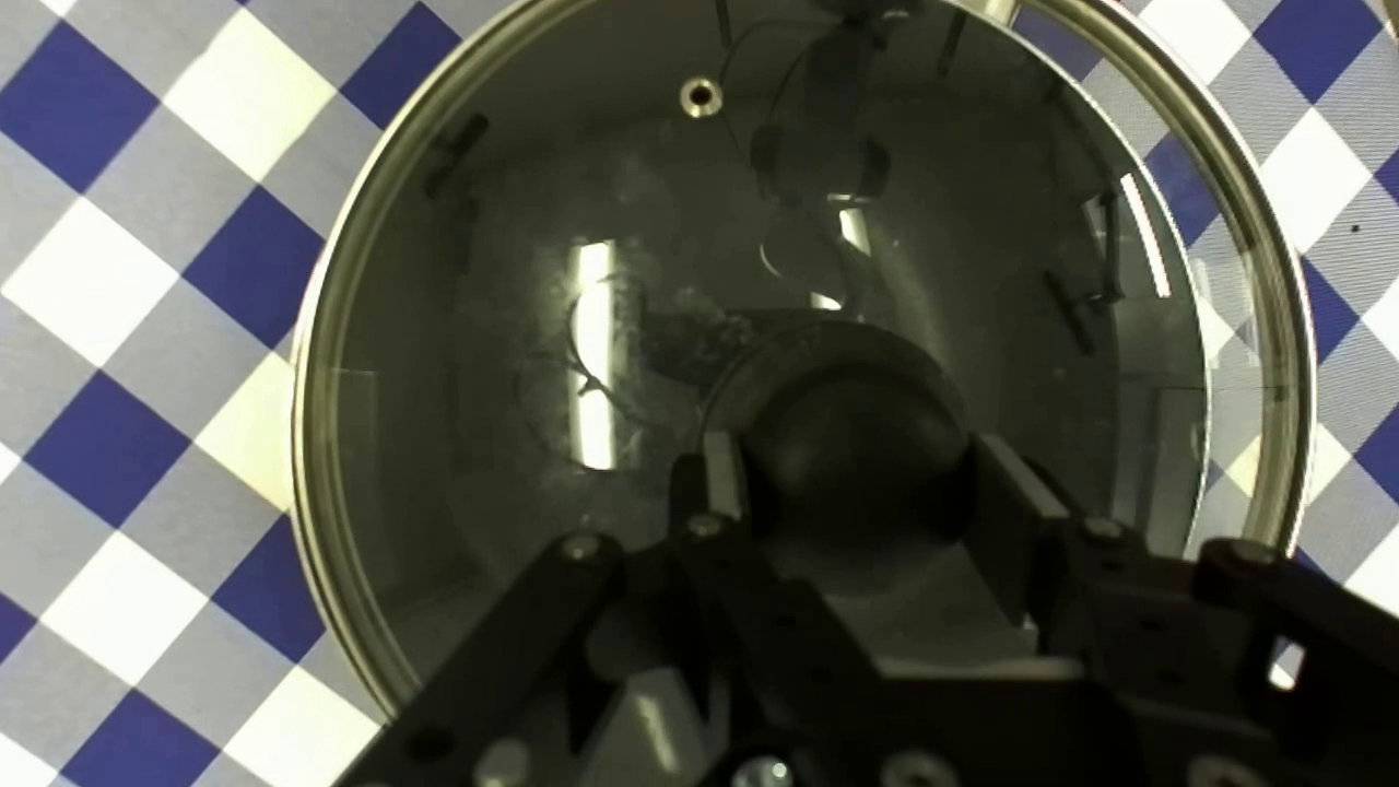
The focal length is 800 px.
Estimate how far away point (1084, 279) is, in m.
0.205
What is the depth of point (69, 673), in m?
0.301
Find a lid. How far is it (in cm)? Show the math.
Location: (672, 178)
Edges: (297, 383), (1268, 208)
Span in the image = sqrt((1268 - 297)**2 + (383 - 208)**2) = 987 px
True span ~ 24.1 cm
Distance = focal length * true span / span in the image = 800 * 24.1 / 987 = 19.5 cm
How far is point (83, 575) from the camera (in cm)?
29.7
